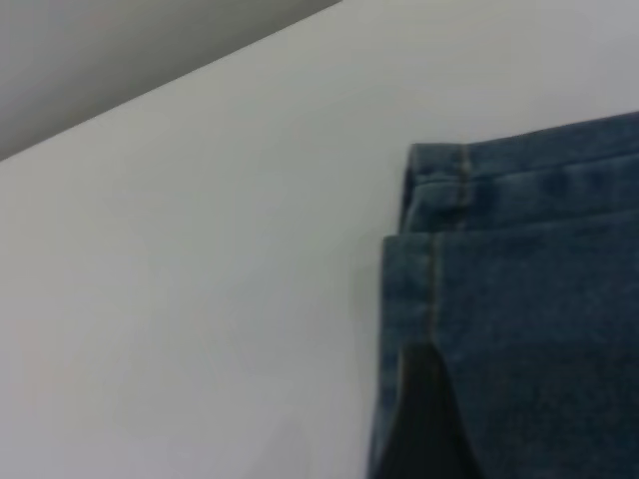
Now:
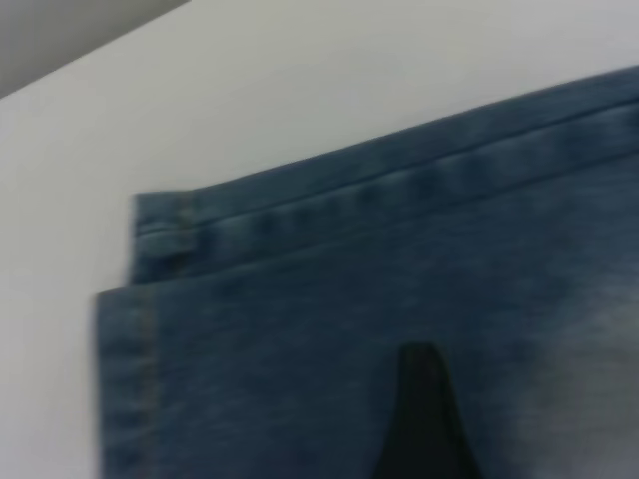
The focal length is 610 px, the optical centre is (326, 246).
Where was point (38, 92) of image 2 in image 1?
[293, 47]
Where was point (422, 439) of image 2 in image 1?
on the gripper
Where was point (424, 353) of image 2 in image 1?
on the gripper
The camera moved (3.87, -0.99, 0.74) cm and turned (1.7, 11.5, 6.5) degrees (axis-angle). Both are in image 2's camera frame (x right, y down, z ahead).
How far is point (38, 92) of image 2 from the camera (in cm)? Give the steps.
Same point in image 1: (293, 47)
Lens distortion: small
Without the rotation = (293, 47) rotated by (-1.7, -11.5, -6.5) degrees = (146, 72)
Disparity in x = 146 − 38 = 108 px
Pixels from centre = 146 − 326 = -180 px
Depth = (focal length × move right − pixels from centre × move ahead) ÷ disparity = (610 × 3.87 − (-180) × 0.74) ÷ 108 = (2360.7 − (-133.2)) ÷ 108 = 2493.9 ÷ 108 = 23.1 cm
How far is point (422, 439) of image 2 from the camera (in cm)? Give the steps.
Same point in image 1: it moves with the camera, so can't triangulate
Estimated depth ≈ 8.9 cm
